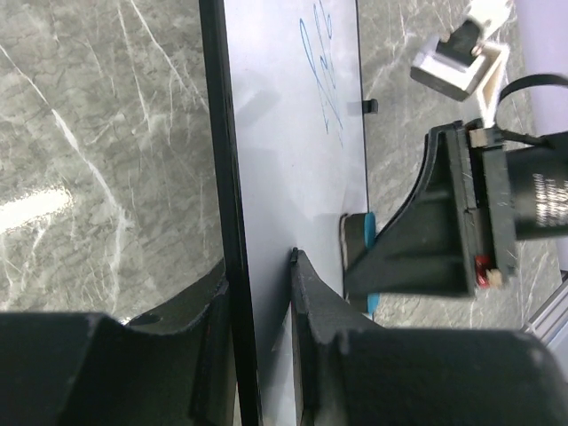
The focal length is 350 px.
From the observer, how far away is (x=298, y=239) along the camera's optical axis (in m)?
0.159

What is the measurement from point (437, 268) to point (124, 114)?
25.8cm

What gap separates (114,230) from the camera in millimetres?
279

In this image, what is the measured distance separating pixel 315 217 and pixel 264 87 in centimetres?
8.0

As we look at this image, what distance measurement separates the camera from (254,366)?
11.4cm

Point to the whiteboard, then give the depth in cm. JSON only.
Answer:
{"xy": [284, 161], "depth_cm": 14.4}

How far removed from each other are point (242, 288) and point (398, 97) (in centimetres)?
38.2

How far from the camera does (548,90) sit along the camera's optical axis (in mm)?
571

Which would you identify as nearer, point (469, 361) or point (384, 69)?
point (469, 361)

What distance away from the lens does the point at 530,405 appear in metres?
0.030

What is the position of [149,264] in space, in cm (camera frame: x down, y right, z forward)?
(4.2, -11.3, 29.4)

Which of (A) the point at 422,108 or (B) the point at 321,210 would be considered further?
(A) the point at 422,108

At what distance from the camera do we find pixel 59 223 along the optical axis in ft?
0.856

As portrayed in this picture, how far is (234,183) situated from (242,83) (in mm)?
32

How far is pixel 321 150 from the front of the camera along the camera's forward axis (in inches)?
7.82

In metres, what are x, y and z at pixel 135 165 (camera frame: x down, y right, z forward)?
(-0.041, -0.121, 0.284)

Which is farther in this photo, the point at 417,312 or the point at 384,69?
the point at 417,312

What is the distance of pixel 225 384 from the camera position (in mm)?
103
